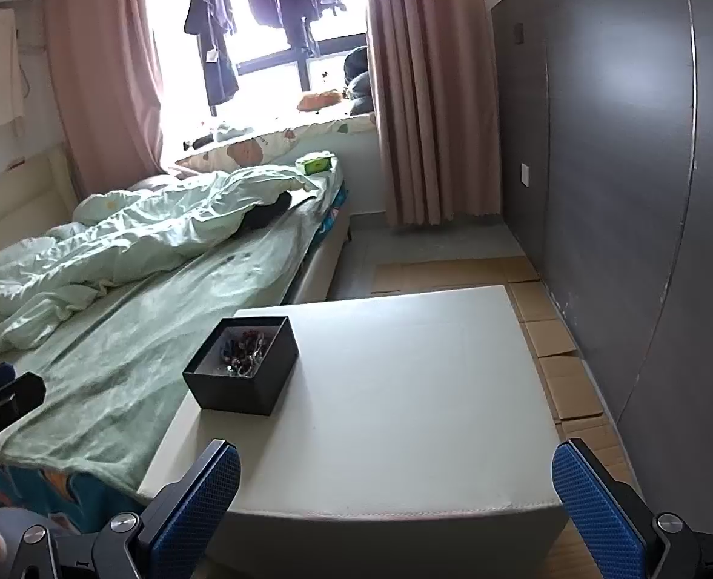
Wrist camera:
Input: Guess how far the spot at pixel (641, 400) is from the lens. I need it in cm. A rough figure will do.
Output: 60 centimeters
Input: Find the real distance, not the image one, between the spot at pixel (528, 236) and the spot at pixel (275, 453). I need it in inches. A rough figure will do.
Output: 57 inches
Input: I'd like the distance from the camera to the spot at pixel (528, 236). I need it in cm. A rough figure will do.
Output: 147 centimeters
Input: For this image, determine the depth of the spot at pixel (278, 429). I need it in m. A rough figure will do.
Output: 0.38 meters
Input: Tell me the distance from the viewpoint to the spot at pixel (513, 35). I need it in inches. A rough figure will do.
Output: 47 inches
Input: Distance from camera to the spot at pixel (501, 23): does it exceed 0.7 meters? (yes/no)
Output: Yes
